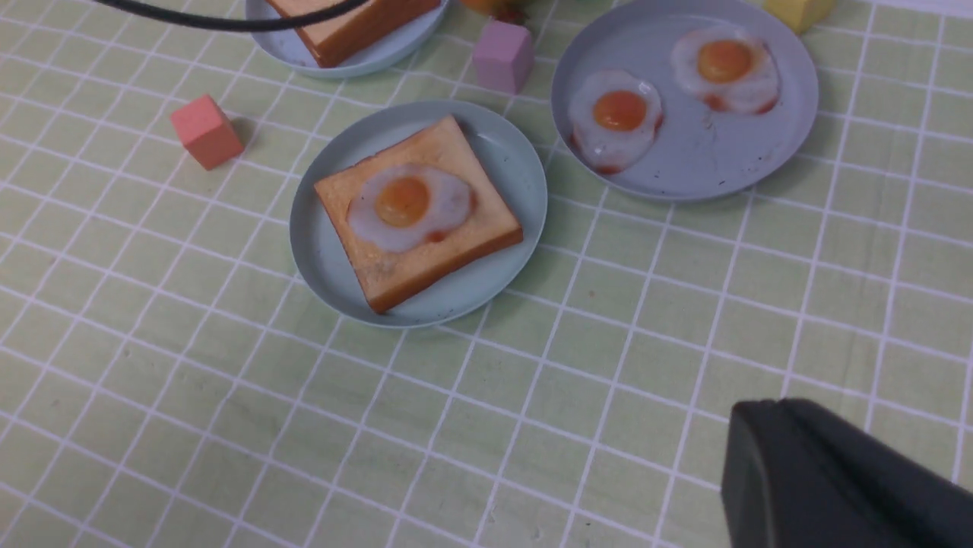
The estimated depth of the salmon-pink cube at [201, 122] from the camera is 52.8 cm.
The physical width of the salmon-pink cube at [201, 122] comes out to 3.8 cm.
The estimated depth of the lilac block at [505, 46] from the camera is 51.7 cm.
